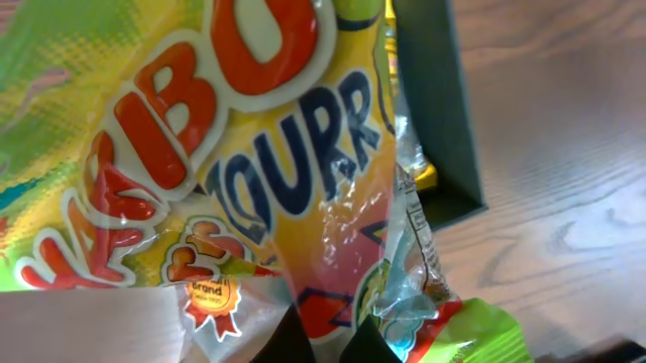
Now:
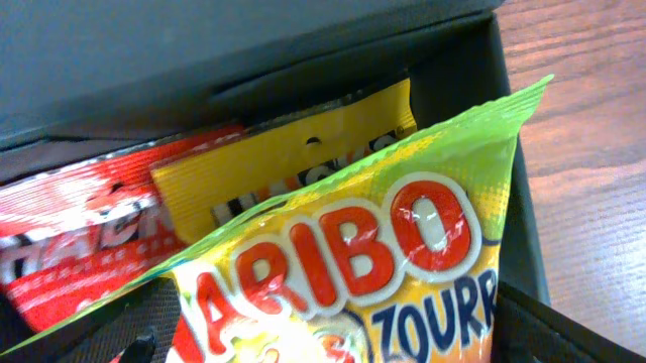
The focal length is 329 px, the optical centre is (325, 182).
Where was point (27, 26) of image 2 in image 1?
out of view
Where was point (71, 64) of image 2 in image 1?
out of view
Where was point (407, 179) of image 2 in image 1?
out of view
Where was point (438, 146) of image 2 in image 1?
out of view
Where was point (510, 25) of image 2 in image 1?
out of view
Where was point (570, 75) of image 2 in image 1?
out of view
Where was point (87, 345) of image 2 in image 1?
on the gripper
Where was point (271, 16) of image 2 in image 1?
out of view
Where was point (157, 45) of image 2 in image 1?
out of view
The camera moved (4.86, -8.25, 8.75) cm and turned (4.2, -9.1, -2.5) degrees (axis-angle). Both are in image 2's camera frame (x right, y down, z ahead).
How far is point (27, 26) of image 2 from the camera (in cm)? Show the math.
Same point in image 1: out of view, so can't triangulate
Depth ≈ 8.2 cm
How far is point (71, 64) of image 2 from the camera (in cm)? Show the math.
Same point in image 1: out of view, so can't triangulate
Depth ≈ 8.1 cm
